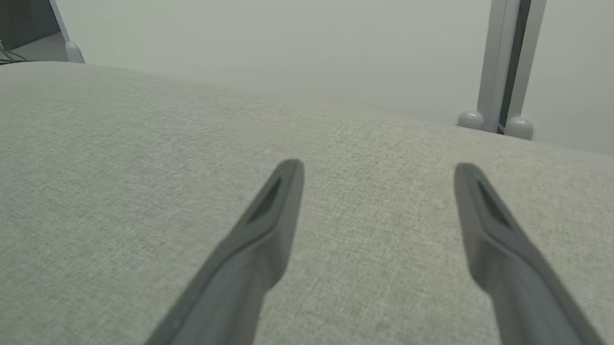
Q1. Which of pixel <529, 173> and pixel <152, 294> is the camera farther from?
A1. pixel <529, 173>

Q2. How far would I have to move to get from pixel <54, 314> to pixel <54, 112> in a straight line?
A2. 0.236 meters

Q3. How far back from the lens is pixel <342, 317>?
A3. 0.148 meters

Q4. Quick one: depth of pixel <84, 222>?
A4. 0.216 meters

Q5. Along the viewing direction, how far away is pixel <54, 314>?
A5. 0.169 meters

